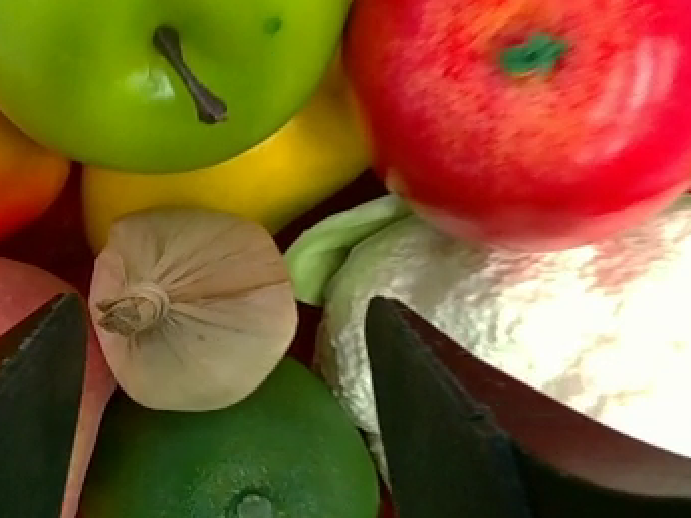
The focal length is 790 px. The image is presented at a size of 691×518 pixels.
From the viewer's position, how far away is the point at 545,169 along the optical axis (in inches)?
5.58

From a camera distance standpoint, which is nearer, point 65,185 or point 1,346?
point 1,346

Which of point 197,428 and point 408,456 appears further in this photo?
point 197,428

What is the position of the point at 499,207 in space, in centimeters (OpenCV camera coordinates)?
(2.8, -1.0, 15.0)

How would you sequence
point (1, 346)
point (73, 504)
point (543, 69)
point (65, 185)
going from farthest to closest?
point (65, 185), point (73, 504), point (543, 69), point (1, 346)

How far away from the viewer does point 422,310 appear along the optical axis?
0.196 metres

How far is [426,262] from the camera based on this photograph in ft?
0.661

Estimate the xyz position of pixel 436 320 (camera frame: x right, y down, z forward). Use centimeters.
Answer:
(2.1, 1.4, 19.2)

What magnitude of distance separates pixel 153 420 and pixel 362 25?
0.341 ft

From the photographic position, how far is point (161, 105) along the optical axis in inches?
5.49

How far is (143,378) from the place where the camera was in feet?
0.536

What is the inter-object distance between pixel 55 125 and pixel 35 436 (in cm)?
6.1

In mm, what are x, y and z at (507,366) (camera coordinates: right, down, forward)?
(36, 24, 186)

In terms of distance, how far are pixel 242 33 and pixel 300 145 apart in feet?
0.189

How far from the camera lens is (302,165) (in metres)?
0.194

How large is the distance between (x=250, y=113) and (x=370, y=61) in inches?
0.98

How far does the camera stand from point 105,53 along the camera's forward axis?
13.1cm

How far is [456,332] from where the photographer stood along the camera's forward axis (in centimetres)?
18.9

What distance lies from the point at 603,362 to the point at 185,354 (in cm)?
9.3

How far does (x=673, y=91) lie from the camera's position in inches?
5.46

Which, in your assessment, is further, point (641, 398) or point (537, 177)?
point (641, 398)

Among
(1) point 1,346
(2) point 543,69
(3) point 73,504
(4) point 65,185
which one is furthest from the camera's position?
(4) point 65,185

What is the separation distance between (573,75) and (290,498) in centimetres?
11.2
